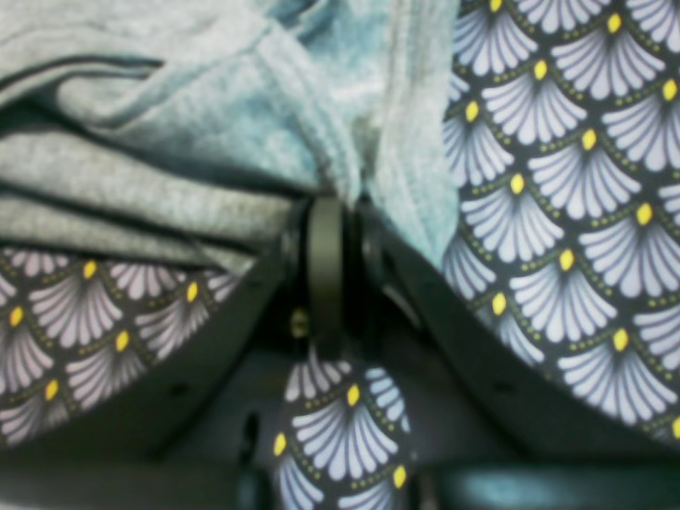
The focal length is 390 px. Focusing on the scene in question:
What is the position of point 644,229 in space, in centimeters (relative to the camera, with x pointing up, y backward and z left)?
(0.8, -12.3, -9.8)

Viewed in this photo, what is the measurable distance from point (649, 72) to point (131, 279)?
0.615 ft

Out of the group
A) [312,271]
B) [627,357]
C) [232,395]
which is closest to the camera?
[232,395]

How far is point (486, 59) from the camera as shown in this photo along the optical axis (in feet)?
0.435

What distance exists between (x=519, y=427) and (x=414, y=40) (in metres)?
0.115

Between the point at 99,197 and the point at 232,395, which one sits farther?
the point at 99,197

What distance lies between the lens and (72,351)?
0.130 meters

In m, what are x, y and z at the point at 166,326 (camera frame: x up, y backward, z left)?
(-0.024, -0.130, 0.058)

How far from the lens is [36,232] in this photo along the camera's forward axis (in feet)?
0.400

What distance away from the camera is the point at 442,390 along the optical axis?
0.066 m

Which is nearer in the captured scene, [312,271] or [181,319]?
[312,271]

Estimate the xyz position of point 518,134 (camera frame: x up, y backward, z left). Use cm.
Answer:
(4.1, -12.9, -6.0)

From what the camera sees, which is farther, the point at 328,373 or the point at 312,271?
the point at 328,373

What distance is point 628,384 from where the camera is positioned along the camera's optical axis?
0.118m

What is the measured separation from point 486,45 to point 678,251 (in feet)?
0.303

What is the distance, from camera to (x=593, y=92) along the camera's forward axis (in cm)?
12.8

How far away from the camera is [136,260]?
0.428ft

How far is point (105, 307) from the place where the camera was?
0.131 m

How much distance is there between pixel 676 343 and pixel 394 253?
10.1cm

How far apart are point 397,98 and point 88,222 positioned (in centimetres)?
10.2

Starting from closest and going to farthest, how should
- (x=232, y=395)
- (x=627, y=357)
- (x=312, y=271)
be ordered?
(x=232, y=395) < (x=312, y=271) < (x=627, y=357)

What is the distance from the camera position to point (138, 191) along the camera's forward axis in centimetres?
11.4

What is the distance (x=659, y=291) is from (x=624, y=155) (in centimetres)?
4.5
